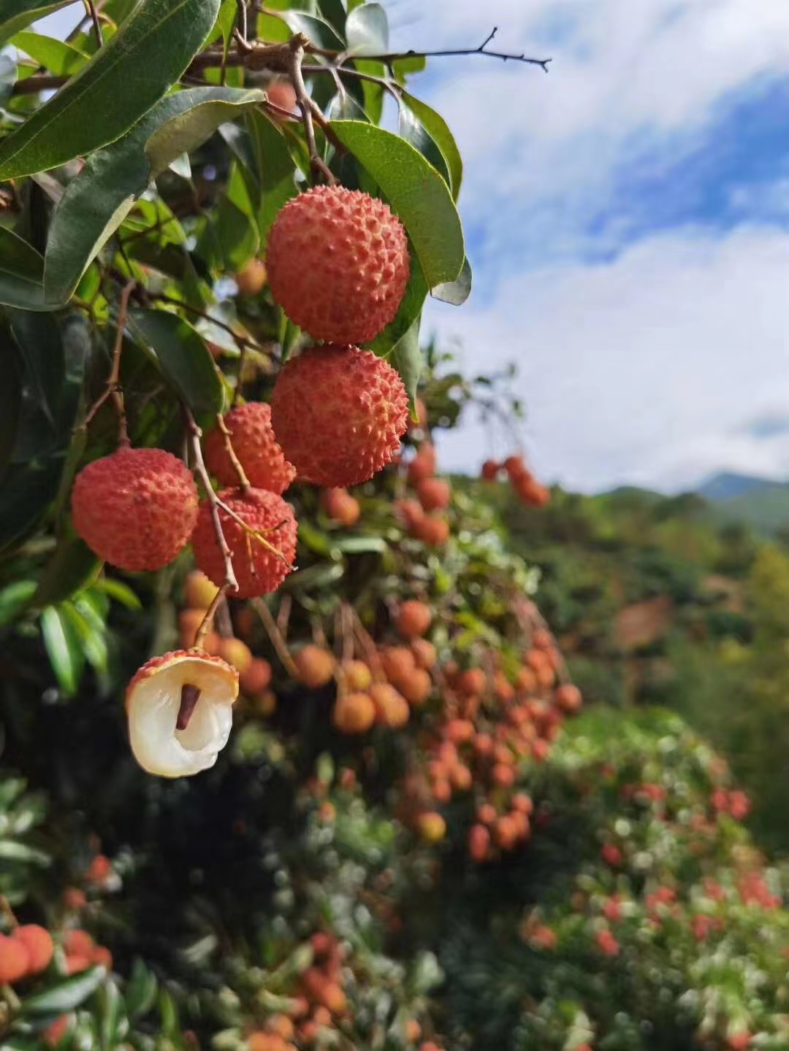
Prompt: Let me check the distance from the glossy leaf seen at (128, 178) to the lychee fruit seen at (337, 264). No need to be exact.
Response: 5 cm

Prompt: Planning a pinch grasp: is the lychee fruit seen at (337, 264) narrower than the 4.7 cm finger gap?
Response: yes

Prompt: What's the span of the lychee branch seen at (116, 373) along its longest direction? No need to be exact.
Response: 4 cm

